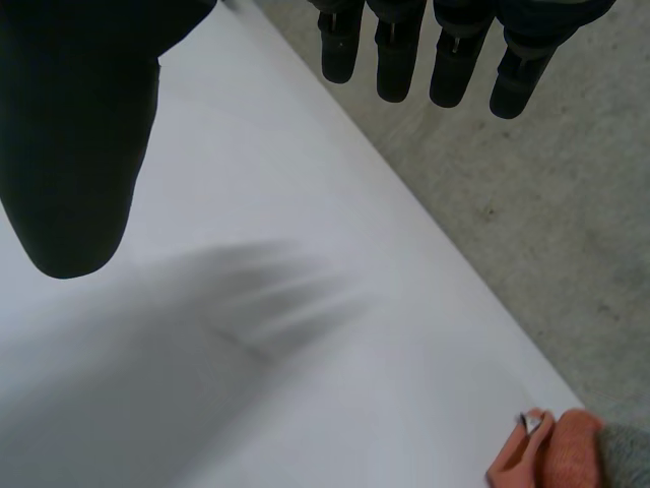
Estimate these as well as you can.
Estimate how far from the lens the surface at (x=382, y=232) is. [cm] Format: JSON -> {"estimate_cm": 46.7}
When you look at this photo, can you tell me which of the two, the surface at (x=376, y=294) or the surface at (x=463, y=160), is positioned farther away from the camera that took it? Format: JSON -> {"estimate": "surface at (x=463, y=160)"}
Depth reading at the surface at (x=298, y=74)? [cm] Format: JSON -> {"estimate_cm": 68.6}
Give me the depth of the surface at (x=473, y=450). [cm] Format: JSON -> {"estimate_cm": 30.1}
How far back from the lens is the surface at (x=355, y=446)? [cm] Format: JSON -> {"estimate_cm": 22.7}
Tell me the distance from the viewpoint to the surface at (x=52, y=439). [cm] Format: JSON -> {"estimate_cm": 13.9}
